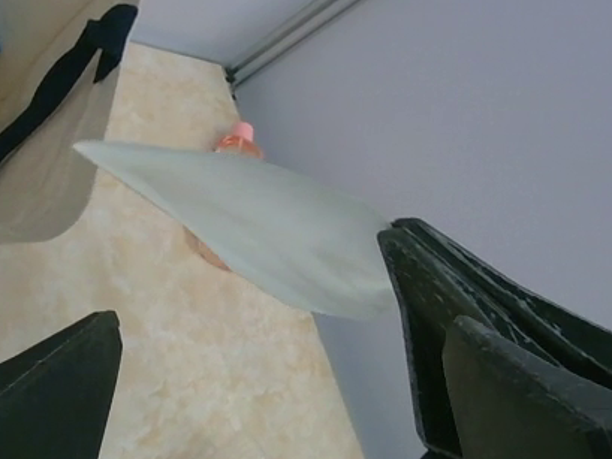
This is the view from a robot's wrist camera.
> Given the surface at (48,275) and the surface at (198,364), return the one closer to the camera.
surface at (48,275)
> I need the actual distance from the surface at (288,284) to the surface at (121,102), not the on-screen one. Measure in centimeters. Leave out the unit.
51.2
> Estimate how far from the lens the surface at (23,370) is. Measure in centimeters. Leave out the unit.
9.9
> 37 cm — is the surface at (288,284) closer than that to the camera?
yes
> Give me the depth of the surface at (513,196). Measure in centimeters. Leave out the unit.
71.4
